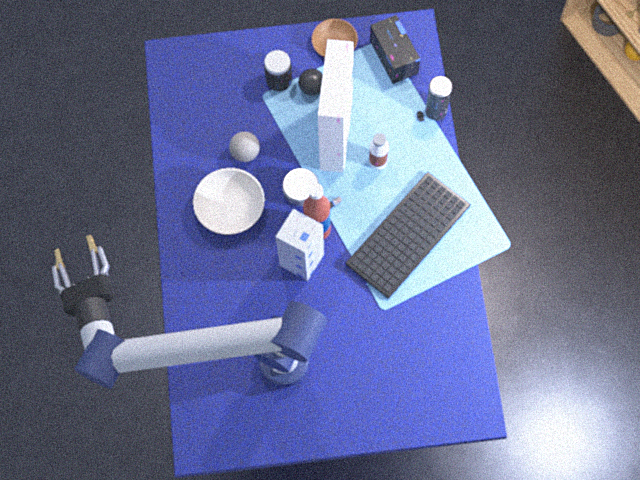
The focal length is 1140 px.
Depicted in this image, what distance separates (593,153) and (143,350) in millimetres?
1857

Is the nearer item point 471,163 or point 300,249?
point 300,249

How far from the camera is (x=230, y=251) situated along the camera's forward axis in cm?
263.9

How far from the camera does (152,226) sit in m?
3.508

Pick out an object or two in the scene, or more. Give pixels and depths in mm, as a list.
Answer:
- bowl (228, 201): 2678 mm
- can (438, 98): 2631 mm

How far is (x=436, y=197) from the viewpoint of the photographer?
265.6cm

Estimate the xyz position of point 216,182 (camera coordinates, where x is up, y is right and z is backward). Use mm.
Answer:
(135, -243, -2679)

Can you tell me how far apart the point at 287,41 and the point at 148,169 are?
0.914 metres

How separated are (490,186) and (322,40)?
942 millimetres

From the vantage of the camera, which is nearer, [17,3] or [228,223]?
[228,223]

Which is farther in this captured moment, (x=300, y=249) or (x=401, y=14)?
(x=401, y=14)

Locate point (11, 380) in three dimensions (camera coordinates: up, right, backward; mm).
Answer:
(-412, -904, -3345)

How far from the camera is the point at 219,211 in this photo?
267.0cm

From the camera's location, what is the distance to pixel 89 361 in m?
2.236

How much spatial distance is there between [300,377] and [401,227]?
1.389 ft

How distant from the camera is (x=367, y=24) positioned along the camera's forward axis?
284.4 centimetres

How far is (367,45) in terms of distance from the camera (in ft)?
9.251

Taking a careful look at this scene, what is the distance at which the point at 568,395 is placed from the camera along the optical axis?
330.1 centimetres
